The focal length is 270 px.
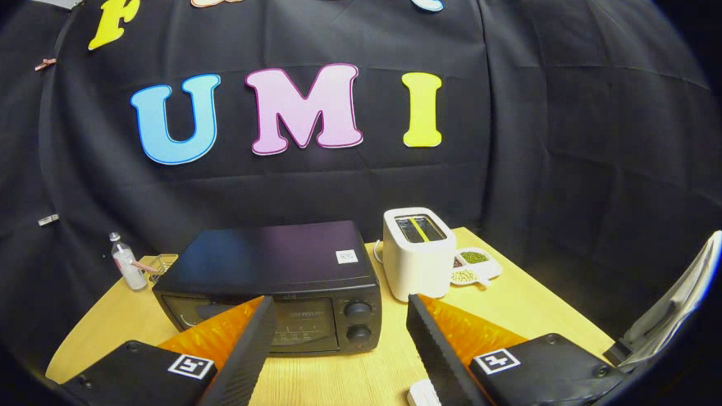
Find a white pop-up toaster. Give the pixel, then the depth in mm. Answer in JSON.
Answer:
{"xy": [418, 251], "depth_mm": 455}

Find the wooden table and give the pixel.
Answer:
[347,394]

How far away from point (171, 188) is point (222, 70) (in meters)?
0.458

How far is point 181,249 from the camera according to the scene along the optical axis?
76.0 cm

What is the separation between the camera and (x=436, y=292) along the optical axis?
1.639 feet

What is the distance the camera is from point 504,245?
3.554 ft

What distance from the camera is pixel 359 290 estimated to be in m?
0.305

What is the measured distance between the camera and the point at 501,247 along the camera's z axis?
109.1 centimetres

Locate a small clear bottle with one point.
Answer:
(127, 262)

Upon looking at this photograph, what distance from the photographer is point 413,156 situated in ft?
2.991

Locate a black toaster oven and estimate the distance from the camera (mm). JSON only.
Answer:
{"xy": [276, 280], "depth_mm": 314}

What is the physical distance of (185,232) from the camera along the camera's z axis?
0.754 m

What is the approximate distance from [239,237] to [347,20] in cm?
84.1

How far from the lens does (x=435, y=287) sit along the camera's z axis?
0.495 meters

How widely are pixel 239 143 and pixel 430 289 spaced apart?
693 mm

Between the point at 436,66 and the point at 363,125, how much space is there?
1.314 ft

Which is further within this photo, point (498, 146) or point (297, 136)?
point (498, 146)

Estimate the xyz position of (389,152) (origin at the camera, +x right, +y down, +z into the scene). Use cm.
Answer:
(9.6, -19.4, 88.1)

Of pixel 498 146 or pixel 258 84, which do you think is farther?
pixel 498 146

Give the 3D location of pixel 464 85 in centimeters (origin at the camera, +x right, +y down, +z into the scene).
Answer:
(41.5, -51.4, 89.8)

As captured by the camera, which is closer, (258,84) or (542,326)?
(542,326)
